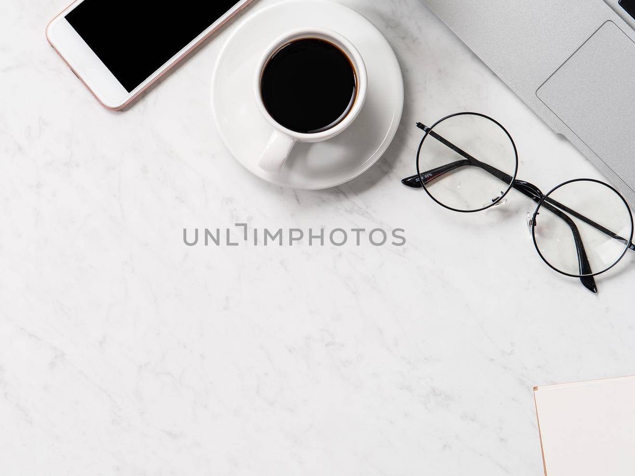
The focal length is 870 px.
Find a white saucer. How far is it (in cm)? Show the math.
Location: (325, 152)
Edge pixels: (220, 52), (391, 138)
Size in the image = sqrt((391 - 220)**2 + (138 - 52)**2) = 191 px
True size ~ 11.1 cm
Distance from the camera = focal length * true size / size in the image = 870 * 11.1 / 191 = 50.6 cm
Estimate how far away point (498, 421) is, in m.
0.521
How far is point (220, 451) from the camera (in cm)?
52.3
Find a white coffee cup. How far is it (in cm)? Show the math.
Location: (290, 136)
Edge pixels: (267, 172), (340, 34)
Size in the image = sqrt((340 - 267)**2 + (172 - 34)**2) = 156 px
True size ~ 8.3 cm
Distance from the camera = focal length * true size / size in the image = 870 * 8.3 / 156 = 46.3 cm
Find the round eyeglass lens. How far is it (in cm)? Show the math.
Location: (582, 227)
Edge pixels: (535, 245), (629, 209)
Size in the image = sqrt((629 - 535)**2 + (245 - 209)**2) = 101 px
True size ~ 6.0 cm
Distance from the camera = focal length * true size / size in the image = 870 * 6.0 / 101 = 51.7 cm
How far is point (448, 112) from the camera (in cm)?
52.4
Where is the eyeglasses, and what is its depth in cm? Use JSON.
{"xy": [490, 174], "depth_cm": 51.8}
